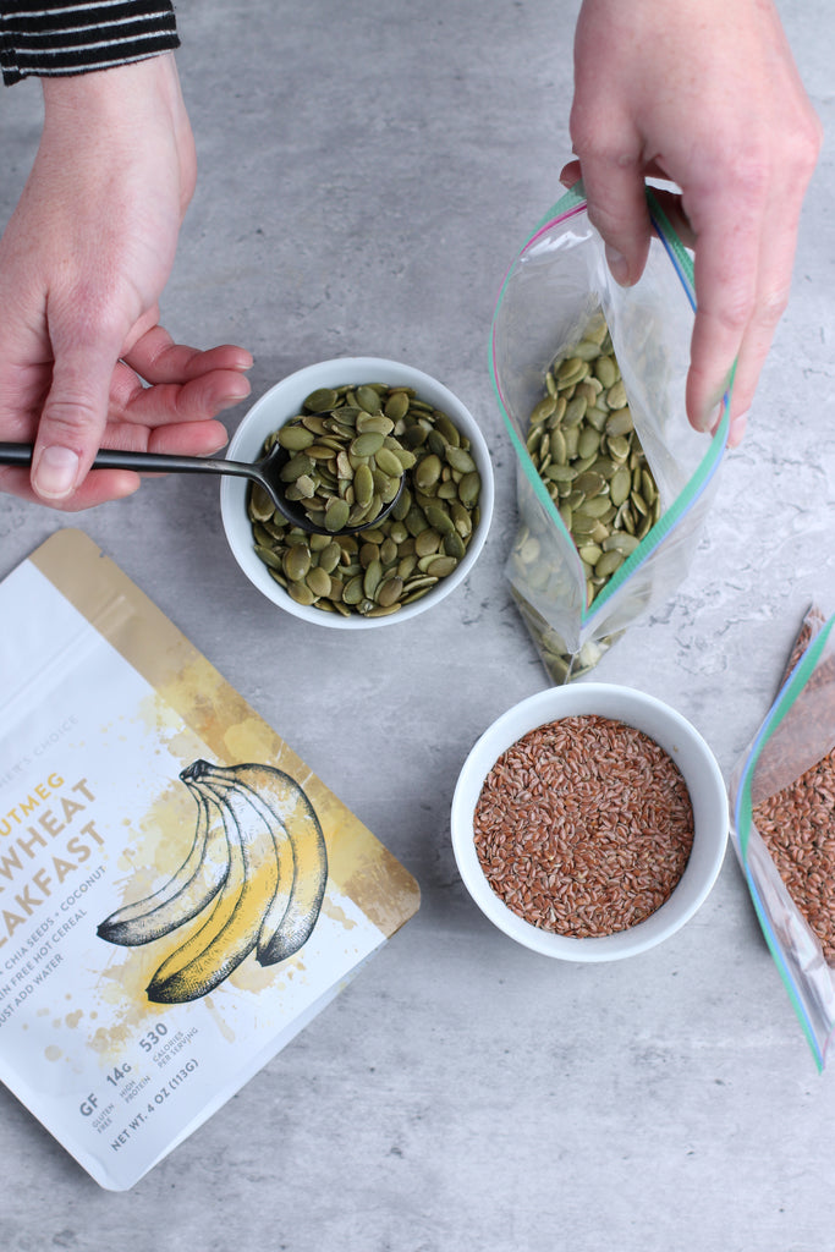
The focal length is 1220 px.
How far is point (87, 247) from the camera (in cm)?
42.8
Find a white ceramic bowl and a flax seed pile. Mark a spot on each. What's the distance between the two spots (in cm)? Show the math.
White ceramic bowl: at (673, 745), depth ≈ 46.8 cm
Flax seed pile: at (583, 825), depth ≈ 47.8 cm
Gap in the image plane ≈ 4.6 cm
Depth gap = 47.8 − 46.8 = 1.0 cm
Straight-line distance = √(gap in the image plane² + depth gap²) = √(4.6² + 1.0²) = 4.7 cm
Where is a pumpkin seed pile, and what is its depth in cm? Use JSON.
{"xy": [592, 456], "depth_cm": 47.0}
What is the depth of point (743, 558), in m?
0.50
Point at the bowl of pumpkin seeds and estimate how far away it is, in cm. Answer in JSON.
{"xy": [353, 484], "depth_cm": 46.5}
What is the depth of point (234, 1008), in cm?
48.5
